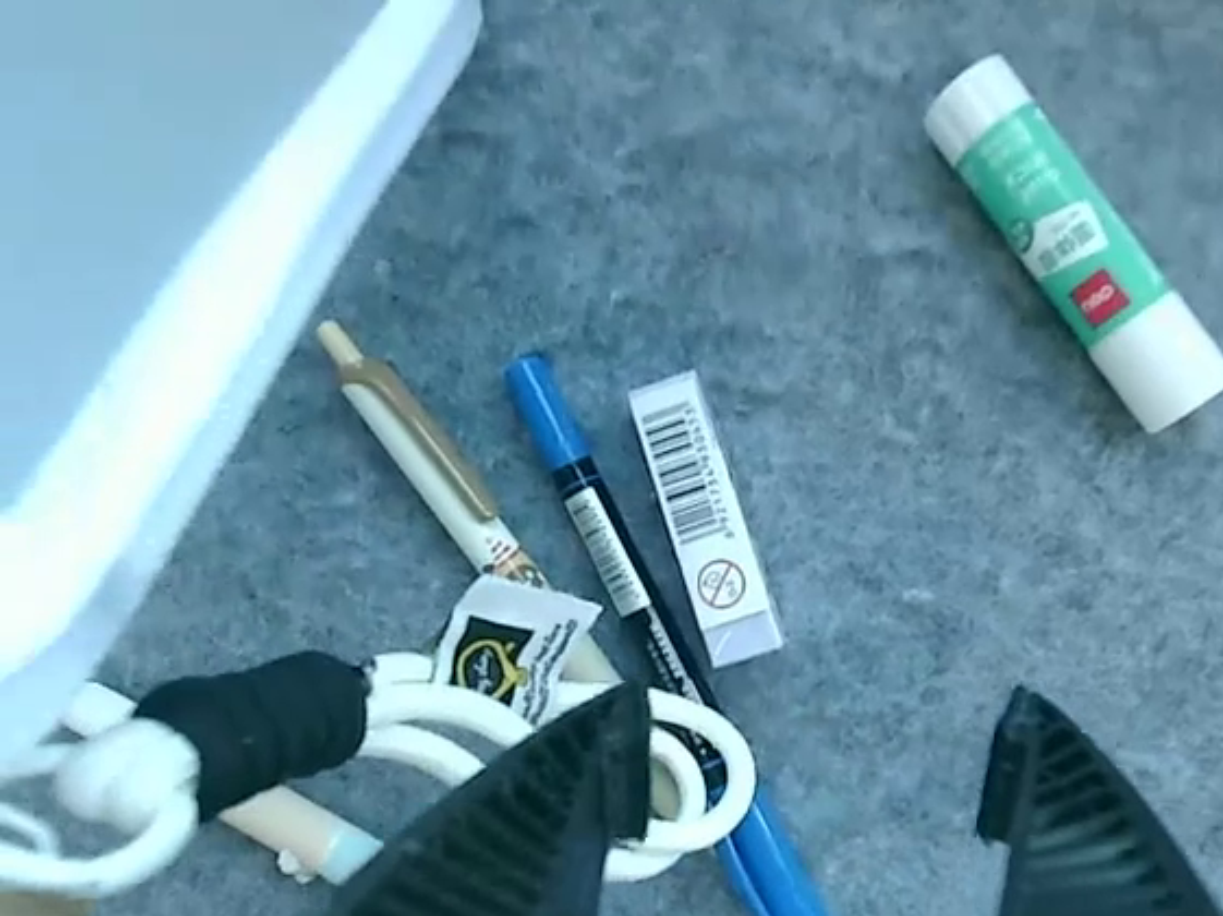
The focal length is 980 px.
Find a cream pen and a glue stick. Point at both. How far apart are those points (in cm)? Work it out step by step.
Cream pen: at (434, 469), depth: about 21.6 cm
Glue stick: at (1078, 243), depth: about 19.8 cm
Offset across the image: about 14.2 cm
Depth offset = 21.6 - 19.8 = 1.8 cm
Total distance = sqrt(offset across the image^2 + depth offset^2) = sqrt(14.2^2 + 1.8^2) = 14.3 cm
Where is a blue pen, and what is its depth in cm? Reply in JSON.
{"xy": [652, 655], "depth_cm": 21.1}
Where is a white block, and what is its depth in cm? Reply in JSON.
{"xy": [703, 517], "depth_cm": 20.3}
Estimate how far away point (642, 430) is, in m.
0.20
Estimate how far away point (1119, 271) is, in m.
0.20
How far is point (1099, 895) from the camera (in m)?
0.09
